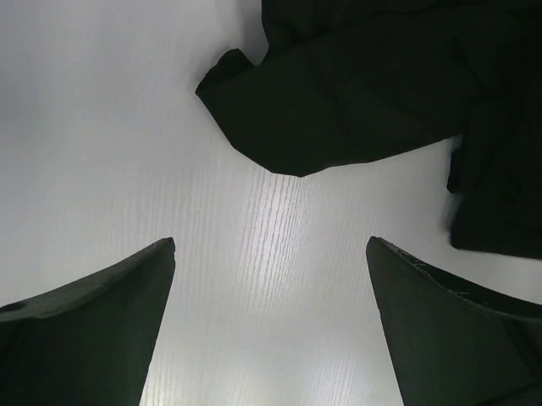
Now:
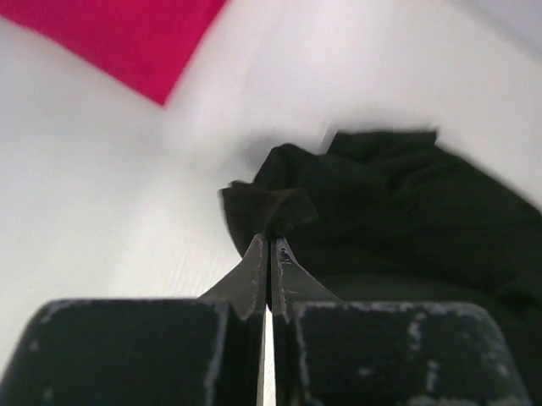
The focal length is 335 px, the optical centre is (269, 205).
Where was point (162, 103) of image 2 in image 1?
out of view
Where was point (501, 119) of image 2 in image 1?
out of view
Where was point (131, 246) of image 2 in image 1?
[64, 105]
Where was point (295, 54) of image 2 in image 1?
out of view
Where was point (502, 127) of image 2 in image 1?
out of view
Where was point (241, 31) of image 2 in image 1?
out of view
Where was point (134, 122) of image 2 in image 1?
out of view
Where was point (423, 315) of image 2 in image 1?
on the gripper
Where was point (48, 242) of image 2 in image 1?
out of view
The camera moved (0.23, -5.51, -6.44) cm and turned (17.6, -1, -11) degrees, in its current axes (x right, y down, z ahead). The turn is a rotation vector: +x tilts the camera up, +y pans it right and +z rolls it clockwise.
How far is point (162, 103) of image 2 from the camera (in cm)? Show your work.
In image 1: out of view, so can't triangulate
Depth by eye ≈ 29.0 cm
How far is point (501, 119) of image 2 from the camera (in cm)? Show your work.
In image 1: out of view, so can't triangulate
Depth by eye ≈ 39.6 cm
